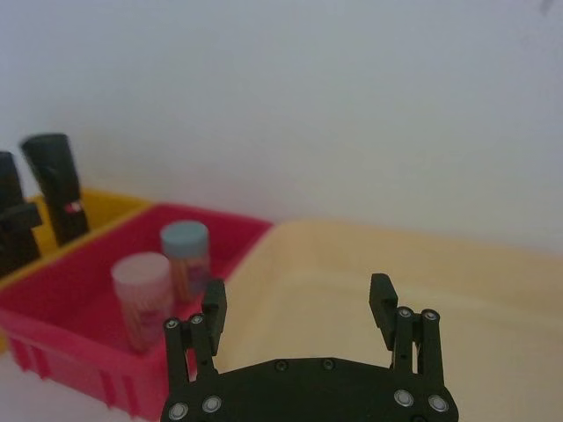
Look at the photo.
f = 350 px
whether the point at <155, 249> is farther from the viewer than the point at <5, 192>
yep
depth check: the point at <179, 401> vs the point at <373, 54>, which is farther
the point at <373, 54>
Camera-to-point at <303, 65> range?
approx. 366 millimeters
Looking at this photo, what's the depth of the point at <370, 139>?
approx. 371 millimeters
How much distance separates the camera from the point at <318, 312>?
approx. 362 millimeters
